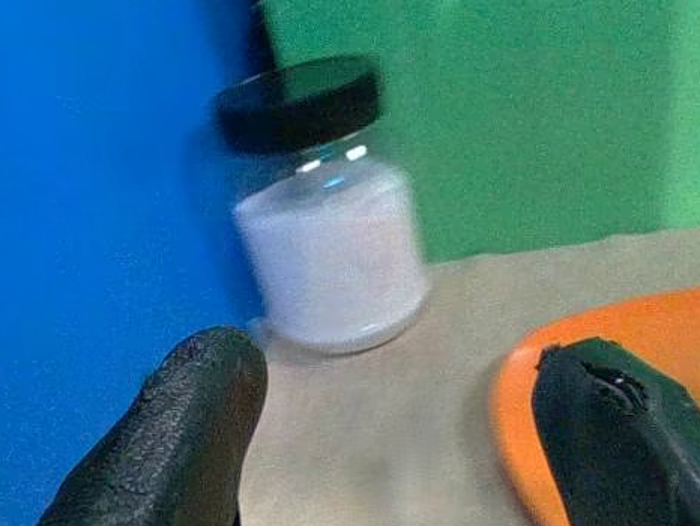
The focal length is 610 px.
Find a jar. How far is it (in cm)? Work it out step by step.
Pixel: (325, 214)
Opposite edges: (286, 67), (362, 349)
Size in pixels = sqrt((362 - 286)**2 + (349 - 67)**2) = 292 px
True size ~ 17.0 cm
Depth = focal length * true size / size in pixels = 610 * 17.0 / 292 = 35.5 cm
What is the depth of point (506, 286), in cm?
40.1
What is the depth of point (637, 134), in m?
0.380
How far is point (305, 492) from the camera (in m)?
0.294
